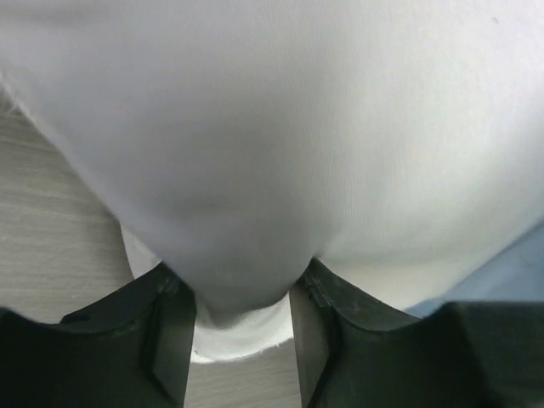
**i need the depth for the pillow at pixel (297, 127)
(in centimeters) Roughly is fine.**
It's about 13 cm away.

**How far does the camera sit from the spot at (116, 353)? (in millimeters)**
Estimated at 59 mm.

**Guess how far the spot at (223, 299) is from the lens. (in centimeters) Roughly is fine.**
Roughly 13 cm.

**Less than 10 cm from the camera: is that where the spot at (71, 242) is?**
nope

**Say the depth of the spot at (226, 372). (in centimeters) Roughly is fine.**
It's 35 cm away.

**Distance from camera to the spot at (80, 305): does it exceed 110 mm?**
yep

